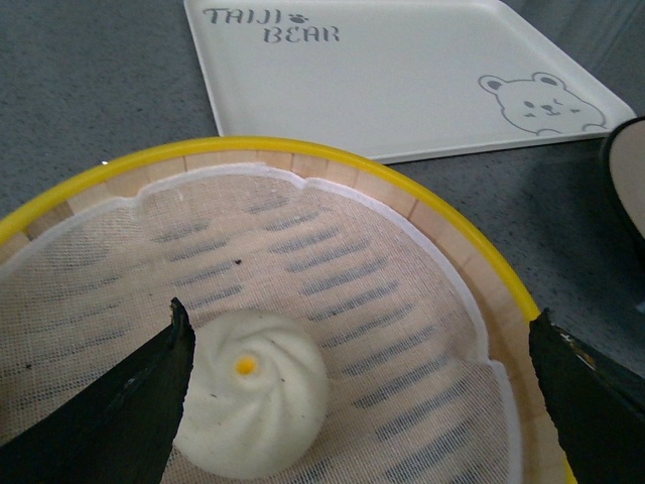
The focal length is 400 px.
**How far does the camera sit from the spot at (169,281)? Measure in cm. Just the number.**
17.9

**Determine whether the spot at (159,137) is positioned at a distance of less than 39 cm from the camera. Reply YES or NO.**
YES

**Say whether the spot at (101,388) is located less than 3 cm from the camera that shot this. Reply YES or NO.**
NO

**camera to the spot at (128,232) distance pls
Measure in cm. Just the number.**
18.3

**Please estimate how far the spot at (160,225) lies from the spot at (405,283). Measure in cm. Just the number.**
12.1

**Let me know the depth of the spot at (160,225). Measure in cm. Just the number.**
19.0

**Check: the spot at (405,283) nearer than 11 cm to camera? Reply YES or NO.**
NO

